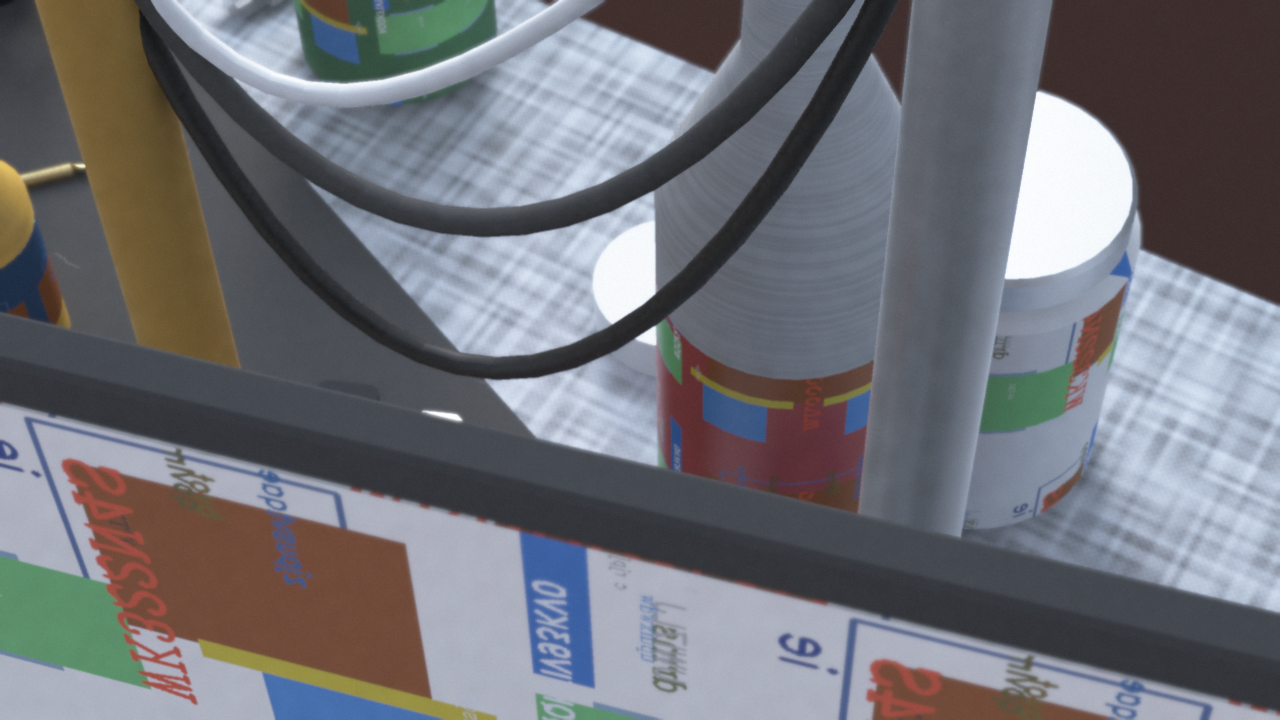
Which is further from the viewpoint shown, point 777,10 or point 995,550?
point 777,10

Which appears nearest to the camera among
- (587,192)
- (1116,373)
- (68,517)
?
(68,517)

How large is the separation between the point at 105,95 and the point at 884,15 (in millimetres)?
185

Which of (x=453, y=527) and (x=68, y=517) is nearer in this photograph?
(x=453, y=527)

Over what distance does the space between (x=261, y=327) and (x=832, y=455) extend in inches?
10.24

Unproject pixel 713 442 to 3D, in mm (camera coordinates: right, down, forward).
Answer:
(21, 24, 675)

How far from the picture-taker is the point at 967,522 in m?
0.78

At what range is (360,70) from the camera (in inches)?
35.03

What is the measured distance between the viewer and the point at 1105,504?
2.605 feet

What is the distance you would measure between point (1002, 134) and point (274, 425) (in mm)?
212

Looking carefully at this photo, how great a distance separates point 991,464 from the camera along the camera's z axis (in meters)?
0.75

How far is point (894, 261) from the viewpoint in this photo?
497 millimetres

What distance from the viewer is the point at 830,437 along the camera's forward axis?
0.66 metres

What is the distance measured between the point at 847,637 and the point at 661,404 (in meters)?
0.41

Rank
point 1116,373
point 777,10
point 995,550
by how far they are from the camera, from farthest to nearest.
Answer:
point 1116,373 > point 777,10 > point 995,550

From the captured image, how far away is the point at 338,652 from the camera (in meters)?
0.33

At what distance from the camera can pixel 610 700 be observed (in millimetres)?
313

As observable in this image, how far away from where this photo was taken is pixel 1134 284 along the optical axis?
0.85 metres

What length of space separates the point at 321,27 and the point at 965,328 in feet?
1.44

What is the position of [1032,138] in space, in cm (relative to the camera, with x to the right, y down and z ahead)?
(12.0, -6.8, 72.0)

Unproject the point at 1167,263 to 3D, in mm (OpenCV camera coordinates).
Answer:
(192, -35, 857)

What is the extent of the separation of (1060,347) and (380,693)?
41.4cm
